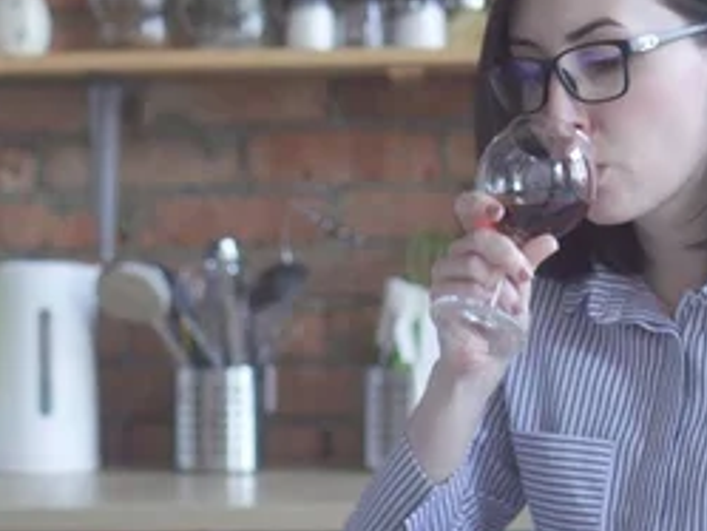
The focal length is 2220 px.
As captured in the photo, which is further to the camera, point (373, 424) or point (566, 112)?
point (373, 424)

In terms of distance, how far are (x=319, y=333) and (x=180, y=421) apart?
29 cm

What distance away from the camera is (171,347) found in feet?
10.1

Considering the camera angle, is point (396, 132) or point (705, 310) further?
point (396, 132)

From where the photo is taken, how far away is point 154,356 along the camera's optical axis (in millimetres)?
3239

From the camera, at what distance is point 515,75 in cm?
168

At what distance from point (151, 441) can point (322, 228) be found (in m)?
0.40

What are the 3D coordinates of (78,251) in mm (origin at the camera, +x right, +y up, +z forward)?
(-403, 21, 3243)

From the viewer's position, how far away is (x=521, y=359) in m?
1.86

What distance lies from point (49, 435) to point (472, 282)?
1.64m

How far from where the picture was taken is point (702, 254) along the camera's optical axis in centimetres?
182

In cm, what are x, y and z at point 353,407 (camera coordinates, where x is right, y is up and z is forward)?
(0, -21, 323)

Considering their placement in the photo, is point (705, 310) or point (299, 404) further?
point (299, 404)

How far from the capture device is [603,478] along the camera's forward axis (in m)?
1.77

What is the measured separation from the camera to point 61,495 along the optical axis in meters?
2.79

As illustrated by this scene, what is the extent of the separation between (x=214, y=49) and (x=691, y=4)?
4.54 feet

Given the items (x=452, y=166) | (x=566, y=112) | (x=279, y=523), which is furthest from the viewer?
(x=452, y=166)

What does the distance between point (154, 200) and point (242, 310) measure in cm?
29

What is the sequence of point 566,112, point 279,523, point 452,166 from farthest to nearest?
point 452,166 → point 279,523 → point 566,112

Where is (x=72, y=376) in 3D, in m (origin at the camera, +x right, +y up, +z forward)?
(-0.38, -0.15, 3.02)

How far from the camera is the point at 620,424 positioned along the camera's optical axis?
5.86 ft

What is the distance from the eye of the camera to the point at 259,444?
10.0ft

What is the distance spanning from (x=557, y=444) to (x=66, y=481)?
50.3 inches
